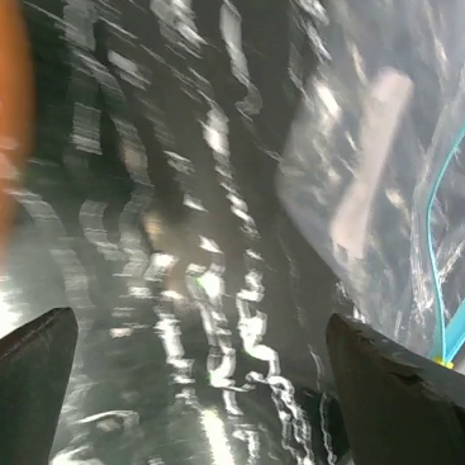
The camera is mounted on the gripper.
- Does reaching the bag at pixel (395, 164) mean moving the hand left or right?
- Right
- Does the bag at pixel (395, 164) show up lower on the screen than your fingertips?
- No
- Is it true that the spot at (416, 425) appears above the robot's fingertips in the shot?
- No
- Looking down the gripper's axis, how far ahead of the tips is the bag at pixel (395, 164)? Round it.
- Roughly 12 inches
